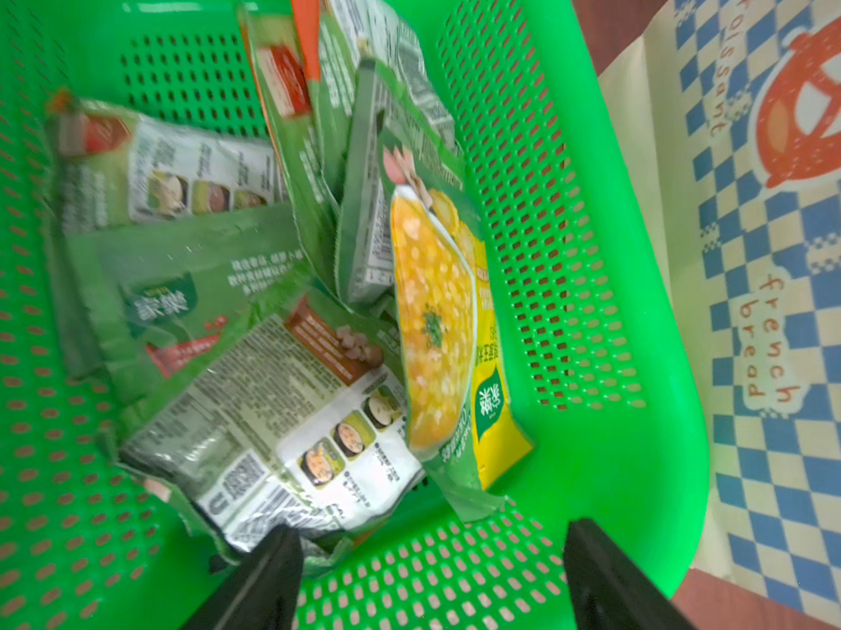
**Which half of the picture would contain the part of the green perforated basket at column 42, row 554, left or right, after a flip that keeps the top and bottom edges where they are?**
right

**If the barcode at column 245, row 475 slid a bit leftward in the camera's view, would the room between it and the gripper become smaller or larger?**
larger

**Which side of the gripper, from the camera's view, would an incorrect description put the barcode on, left or right?**
right

